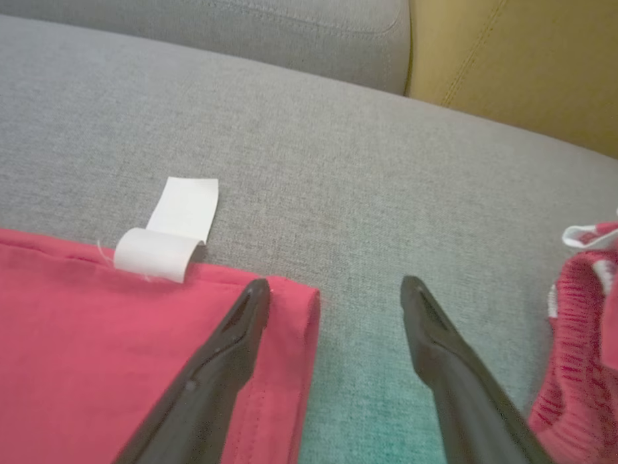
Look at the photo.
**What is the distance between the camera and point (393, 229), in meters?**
0.164 m or so.

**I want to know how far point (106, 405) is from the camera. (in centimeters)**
About 10.2 cm.

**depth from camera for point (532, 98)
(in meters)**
Looks like 0.320 m.

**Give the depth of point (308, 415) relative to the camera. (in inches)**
Somewhere near 4.4 in.

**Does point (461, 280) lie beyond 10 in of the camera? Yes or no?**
no

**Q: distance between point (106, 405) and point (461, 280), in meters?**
Around 0.152 m.

